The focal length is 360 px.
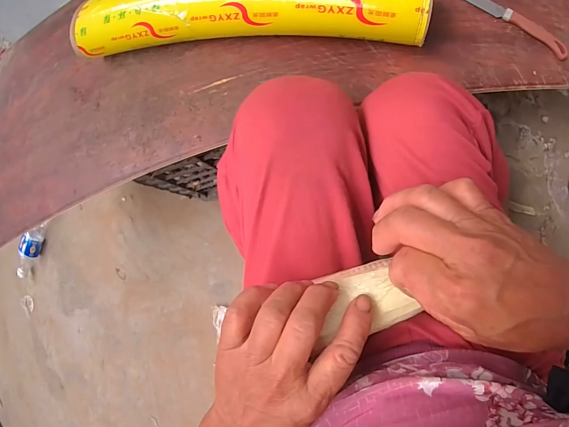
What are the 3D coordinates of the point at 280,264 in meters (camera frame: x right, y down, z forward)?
(-0.003, 0.037, 0.264)

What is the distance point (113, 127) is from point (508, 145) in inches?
26.30

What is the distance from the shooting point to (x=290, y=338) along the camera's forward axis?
0.634 feet

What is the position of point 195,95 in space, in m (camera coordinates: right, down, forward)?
(-0.107, -0.137, 0.392)

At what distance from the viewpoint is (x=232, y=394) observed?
0.696 ft

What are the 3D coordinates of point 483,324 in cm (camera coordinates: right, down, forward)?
(9.7, 5.4, 15.1)

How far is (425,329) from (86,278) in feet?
2.450

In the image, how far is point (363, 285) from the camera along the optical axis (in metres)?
0.230

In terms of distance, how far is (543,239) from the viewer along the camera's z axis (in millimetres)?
554

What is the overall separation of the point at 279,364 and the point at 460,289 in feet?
0.361

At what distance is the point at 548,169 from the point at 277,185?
612mm

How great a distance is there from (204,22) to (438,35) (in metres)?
0.256

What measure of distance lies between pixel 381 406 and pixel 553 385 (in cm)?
12.6

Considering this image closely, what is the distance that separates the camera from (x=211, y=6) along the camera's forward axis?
0.321 m

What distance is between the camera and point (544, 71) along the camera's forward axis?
323mm

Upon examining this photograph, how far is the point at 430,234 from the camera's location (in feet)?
0.577

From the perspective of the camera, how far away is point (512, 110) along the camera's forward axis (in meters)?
0.599

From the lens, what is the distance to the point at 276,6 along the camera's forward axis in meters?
0.312
